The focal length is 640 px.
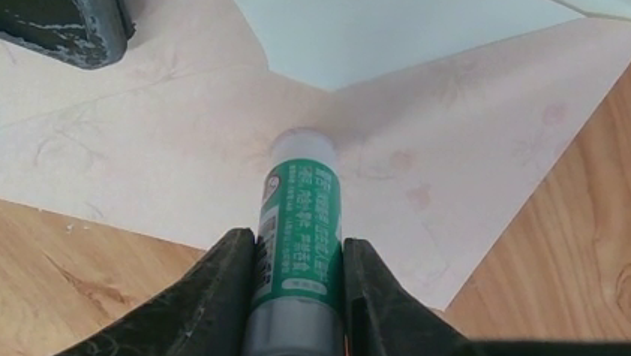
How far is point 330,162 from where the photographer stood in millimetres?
164

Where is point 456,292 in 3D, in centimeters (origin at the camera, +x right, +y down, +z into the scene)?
(4.8, 3.9, 21.7)

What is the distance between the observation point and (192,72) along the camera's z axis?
0.16 meters

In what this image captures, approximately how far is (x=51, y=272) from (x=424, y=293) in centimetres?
11.9

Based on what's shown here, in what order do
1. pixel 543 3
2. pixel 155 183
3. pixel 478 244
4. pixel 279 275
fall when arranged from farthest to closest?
1. pixel 478 244
2. pixel 155 183
3. pixel 543 3
4. pixel 279 275

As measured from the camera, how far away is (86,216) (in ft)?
0.60

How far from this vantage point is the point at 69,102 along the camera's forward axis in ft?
0.53

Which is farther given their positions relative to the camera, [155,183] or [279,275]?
[155,183]

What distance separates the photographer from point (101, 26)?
0.13 m

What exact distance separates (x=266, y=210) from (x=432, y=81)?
2.26 inches

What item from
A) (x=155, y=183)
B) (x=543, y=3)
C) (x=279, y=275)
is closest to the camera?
(x=279, y=275)

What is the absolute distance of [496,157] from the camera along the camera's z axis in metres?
0.19

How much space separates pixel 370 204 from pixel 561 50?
0.07 m

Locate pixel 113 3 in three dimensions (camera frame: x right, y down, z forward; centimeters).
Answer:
(-4.0, -3.4, 12.6)

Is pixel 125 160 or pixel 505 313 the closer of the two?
pixel 125 160

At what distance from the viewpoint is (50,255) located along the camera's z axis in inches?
7.53

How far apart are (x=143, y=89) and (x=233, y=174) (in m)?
0.04

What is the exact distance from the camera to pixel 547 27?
0.533 feet

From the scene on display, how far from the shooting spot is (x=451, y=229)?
0.657ft

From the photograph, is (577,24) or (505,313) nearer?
(577,24)

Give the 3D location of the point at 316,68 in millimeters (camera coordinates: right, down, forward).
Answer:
(0, -28, 163)

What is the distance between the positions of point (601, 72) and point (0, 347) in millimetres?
204

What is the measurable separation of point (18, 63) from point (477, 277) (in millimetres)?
152
